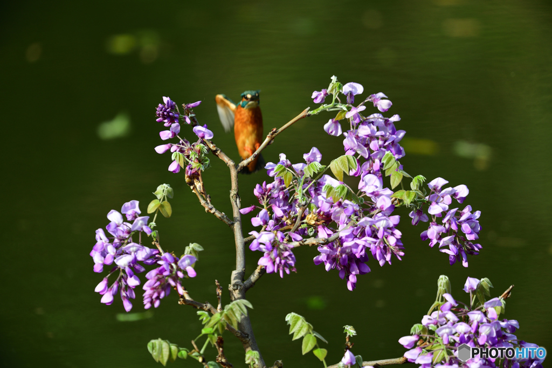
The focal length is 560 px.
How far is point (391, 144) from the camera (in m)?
0.729
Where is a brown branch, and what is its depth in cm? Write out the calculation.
Pixel: (271, 138)
Endpoints: (237, 167), (309, 108)
Size in pixels = √((309 − 237)² + (167 − 108)²) = 93 px
True size ≈ 13.0 cm
Distance = focal length × true size / size in pixels = 560 × 13.0 / 93 = 78.3 cm
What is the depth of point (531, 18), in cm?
119.0
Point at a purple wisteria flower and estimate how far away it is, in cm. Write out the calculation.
Pixel: (122, 254)
Endpoints: (110, 304), (130, 201)
Size in pixels = √((130 − 110)² + (304 − 201)²) = 105 px
True size ≈ 12.5 cm
Distance = focal length × true size / size in pixels = 560 × 12.5 / 105 = 66.7 cm
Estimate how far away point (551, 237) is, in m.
1.195
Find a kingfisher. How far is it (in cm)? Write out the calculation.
Pixel: (243, 125)
Endpoints: (241, 94), (256, 169)
Size in pixels = √((256 − 241)² + (169 − 94)²) = 76 px
True size ≈ 12.8 cm
Distance = focal length × true size / size in pixels = 560 × 12.8 / 76 = 94.3 cm
